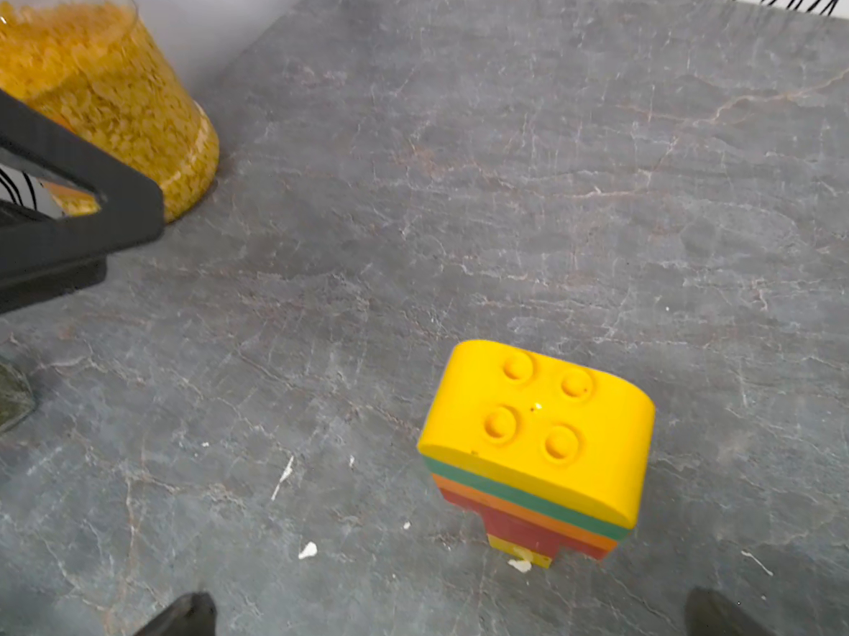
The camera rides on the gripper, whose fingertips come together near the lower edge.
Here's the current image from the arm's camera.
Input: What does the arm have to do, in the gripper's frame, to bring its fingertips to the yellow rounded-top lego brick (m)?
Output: 0.021 m to the right, then 0.014 m up, then 0.042 m forward.
